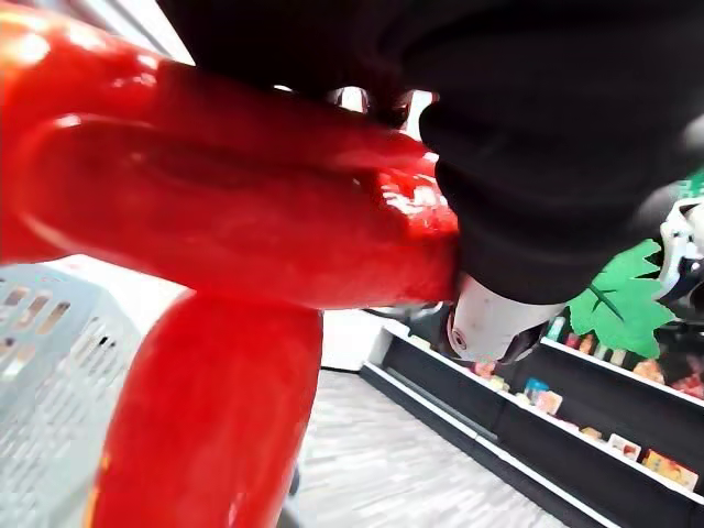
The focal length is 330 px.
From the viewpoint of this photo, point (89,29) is 6.2 cm away.
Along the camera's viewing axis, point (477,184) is 6.5 cm out.
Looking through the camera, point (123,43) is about 6.4 cm away.
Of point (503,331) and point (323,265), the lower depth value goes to point (323,265).
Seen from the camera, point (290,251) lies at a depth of 7.0 cm.
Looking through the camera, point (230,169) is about 6.5 cm away.
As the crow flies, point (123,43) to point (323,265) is 5.8 cm.
